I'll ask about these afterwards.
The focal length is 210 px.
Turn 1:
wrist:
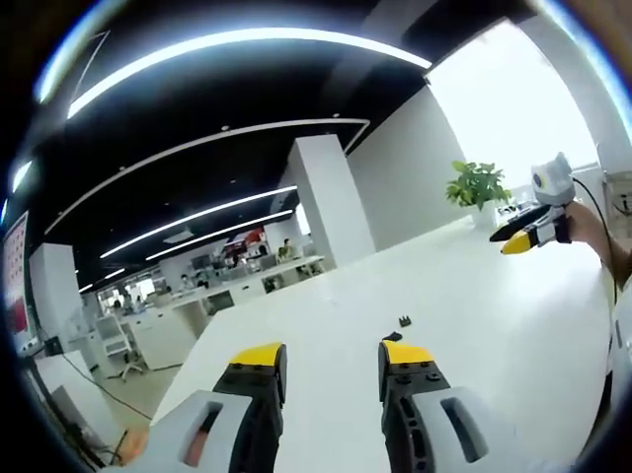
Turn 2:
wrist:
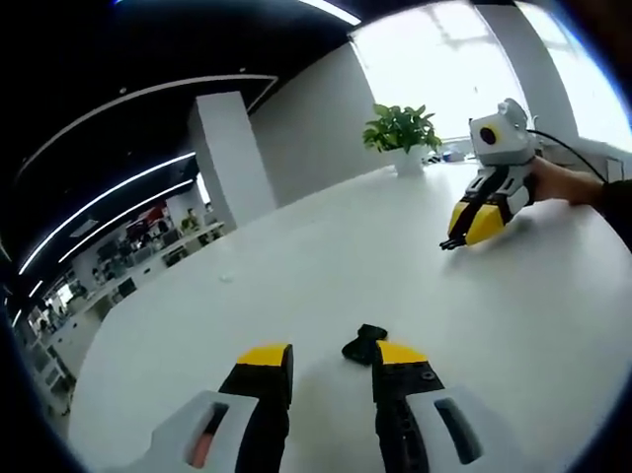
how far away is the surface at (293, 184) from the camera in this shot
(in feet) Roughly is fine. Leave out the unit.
11
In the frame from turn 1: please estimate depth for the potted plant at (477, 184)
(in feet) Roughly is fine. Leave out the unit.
3
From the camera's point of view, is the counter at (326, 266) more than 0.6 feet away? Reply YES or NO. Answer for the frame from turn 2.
YES
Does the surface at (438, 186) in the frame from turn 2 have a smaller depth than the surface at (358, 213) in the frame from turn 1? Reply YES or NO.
YES
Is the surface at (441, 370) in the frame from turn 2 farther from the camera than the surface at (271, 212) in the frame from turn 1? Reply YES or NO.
NO
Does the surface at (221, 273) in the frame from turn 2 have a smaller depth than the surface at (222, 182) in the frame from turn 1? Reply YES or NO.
YES
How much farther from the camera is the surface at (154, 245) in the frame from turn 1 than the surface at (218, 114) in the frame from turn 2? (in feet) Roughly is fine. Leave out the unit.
6
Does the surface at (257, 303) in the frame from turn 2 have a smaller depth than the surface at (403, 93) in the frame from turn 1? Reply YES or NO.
YES
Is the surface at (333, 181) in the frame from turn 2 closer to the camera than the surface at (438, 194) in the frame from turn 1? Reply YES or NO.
NO
